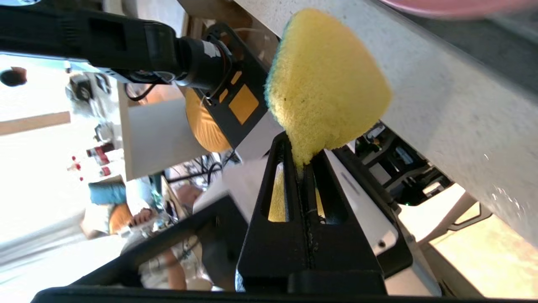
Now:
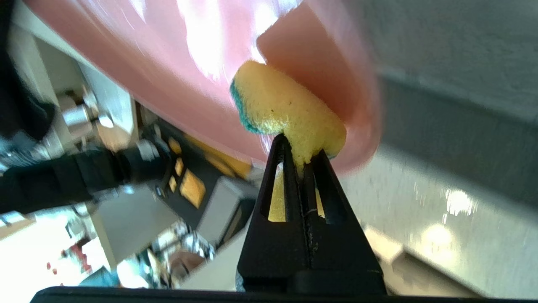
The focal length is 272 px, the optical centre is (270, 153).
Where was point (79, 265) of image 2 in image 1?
[100, 166]
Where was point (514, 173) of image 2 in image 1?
out of view
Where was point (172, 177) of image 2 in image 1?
[224, 88]
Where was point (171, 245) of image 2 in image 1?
[183, 179]
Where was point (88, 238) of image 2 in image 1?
[113, 145]
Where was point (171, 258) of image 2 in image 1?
[180, 190]
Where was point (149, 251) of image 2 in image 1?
[162, 178]
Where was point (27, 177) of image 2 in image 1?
[95, 29]
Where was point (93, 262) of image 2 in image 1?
[111, 169]
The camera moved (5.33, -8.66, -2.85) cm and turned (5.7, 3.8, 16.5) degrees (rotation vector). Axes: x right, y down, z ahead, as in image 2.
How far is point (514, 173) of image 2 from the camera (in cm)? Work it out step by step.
Match in image 1: out of view, so can't triangulate
Depth ≈ 21.3 cm
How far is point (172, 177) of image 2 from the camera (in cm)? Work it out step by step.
Match in image 1: (224, 88)
Lens distortion: small
Corrected for the turn = (224, 88) rotated by (-5.7, -3.8, -16.5) degrees = (194, 133)
Parallax in y = 133 − 177 = -44 px
Pixels from centre = 133 − 153 = -20 px
Depth = (focal length × move down − pixels from centre × move ahead) / parallax = (272 × (-8.66) − (-20) × (-2.85)) / (-44) = (-2355.52 − 57) / (-44) = -2412.52 / (-44) = 54.8 cm
